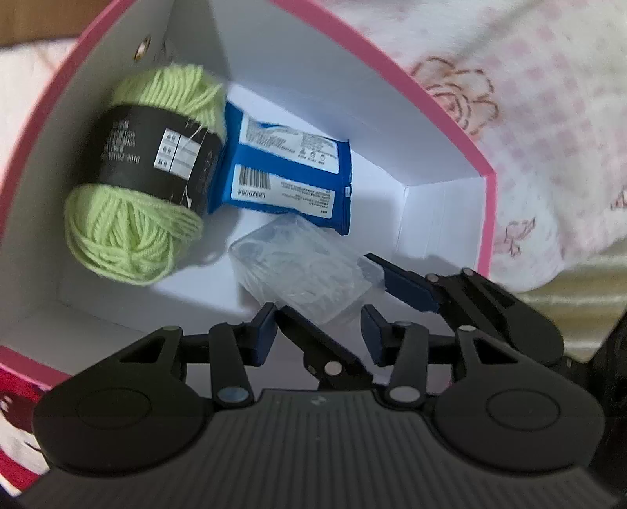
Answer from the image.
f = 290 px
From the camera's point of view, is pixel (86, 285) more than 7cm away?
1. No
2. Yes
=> 2. Yes
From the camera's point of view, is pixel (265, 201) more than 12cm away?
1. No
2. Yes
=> 2. Yes
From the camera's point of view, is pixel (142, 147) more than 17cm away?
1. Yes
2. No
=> 2. No
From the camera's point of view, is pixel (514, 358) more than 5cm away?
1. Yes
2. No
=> 1. Yes
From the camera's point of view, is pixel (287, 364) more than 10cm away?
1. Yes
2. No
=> 1. Yes
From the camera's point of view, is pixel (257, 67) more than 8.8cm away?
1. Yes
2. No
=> 1. Yes
